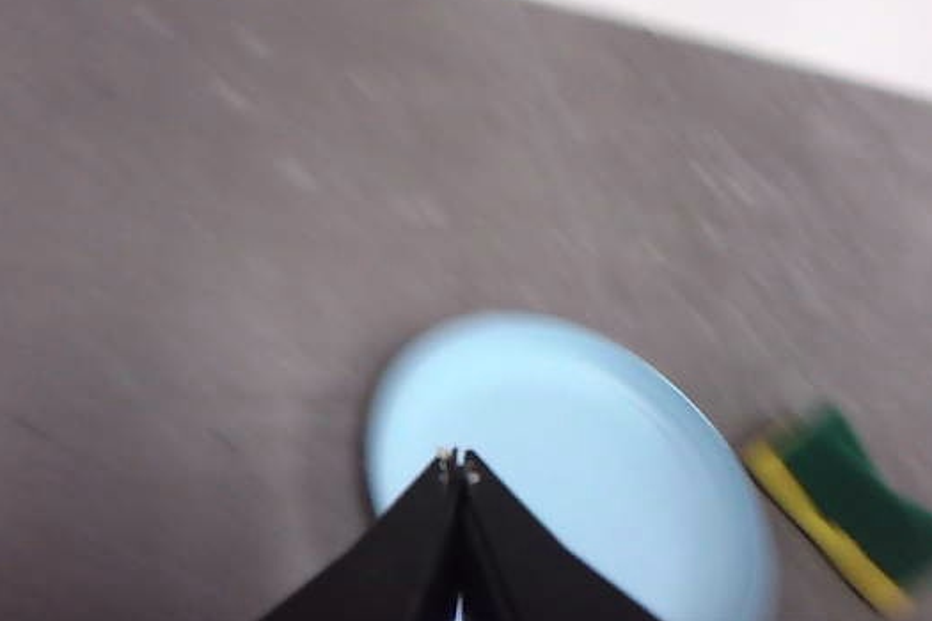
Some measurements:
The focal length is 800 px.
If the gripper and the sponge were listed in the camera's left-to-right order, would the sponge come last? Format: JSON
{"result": "yes"}
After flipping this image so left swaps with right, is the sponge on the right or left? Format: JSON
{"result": "left"}
